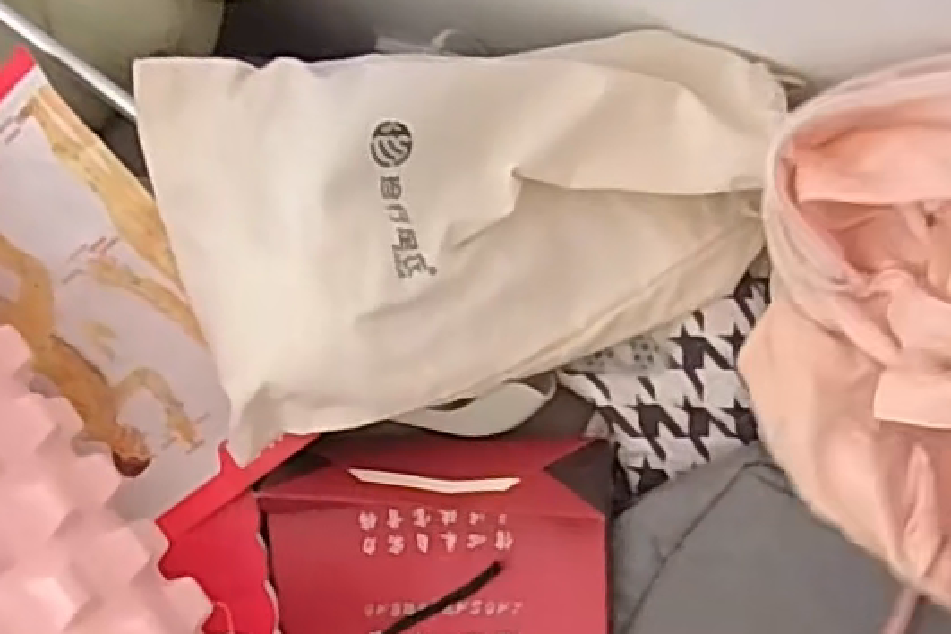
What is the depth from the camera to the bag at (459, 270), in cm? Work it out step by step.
Opposite edges: (141, 148), (788, 111)
Actual size across the view ~ 27.3 cm
Size in the image = sqrt((788 - 141)**2 + (148 - 111)**2) = 648 px
Focal length ~ 1000 px
Distance from the camera = focal length * actual size / size in the image = 1000 * 27.3 / 648 = 42.1 cm
